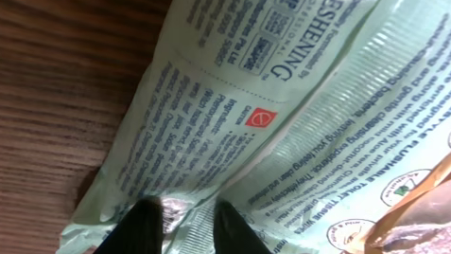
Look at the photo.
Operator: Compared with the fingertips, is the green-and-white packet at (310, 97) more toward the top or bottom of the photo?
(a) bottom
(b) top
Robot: (b) top
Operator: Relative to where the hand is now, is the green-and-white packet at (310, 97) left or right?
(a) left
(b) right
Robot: (b) right
